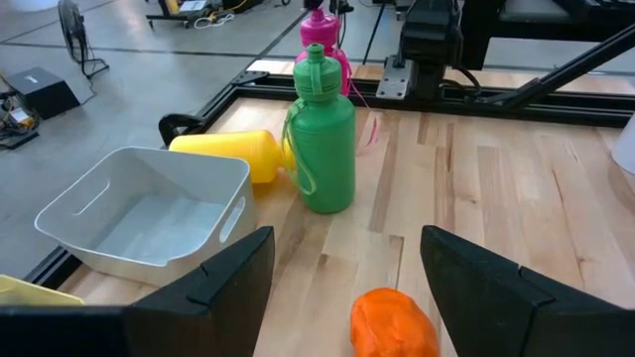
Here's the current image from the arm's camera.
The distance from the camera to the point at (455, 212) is 39.0 cm.
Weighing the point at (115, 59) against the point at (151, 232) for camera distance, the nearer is the point at (151, 232).
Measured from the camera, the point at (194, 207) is 42.4 cm away.
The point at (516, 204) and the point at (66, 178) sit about 238.4 cm from each other.
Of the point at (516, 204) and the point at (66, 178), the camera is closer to the point at (516, 204).
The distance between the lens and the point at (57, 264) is 36.1 cm.
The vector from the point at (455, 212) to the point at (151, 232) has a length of 37.6 cm.
